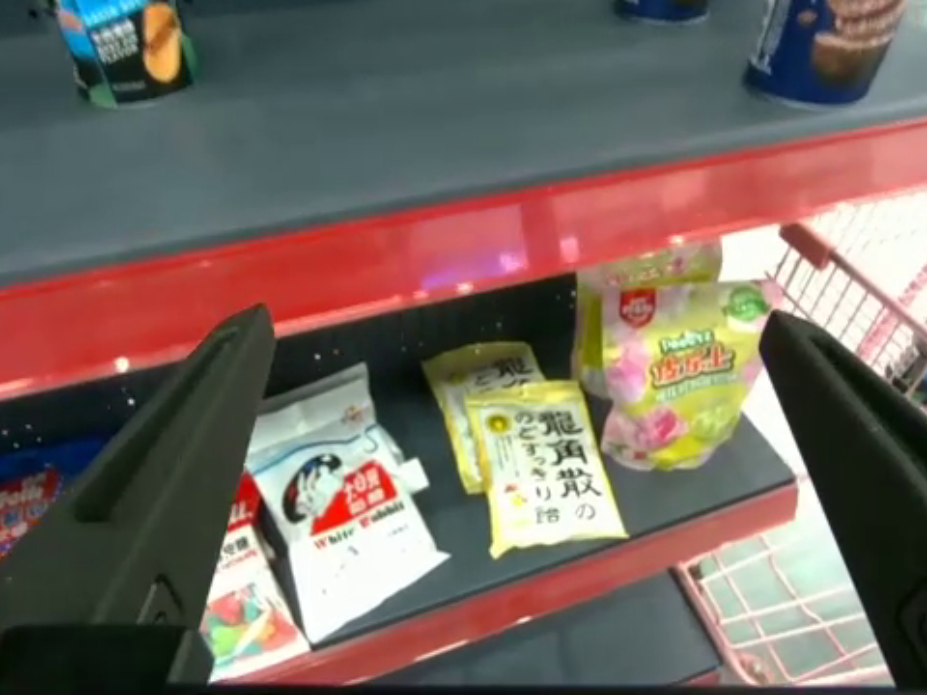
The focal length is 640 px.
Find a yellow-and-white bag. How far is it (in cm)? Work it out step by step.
Position in the image: (543, 464)
Edges: (481, 476), (599, 455)
Size in pixels = √((599 - 481)² + (476 - 455)²) = 120 px
Real size ≈ 12.4 cm
Distance = focal length × real size / size in pixels = 640 × 12.4 / 120 = 66.1 cm
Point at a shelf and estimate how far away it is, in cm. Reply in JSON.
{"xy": [437, 145], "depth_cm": 30.3}
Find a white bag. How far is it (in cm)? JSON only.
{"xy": [331, 512], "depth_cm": 58.2}
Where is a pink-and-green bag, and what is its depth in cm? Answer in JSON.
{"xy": [678, 367], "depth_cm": 59.4}
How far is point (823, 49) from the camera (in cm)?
31.6
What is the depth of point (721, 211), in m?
0.310
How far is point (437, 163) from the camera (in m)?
0.289
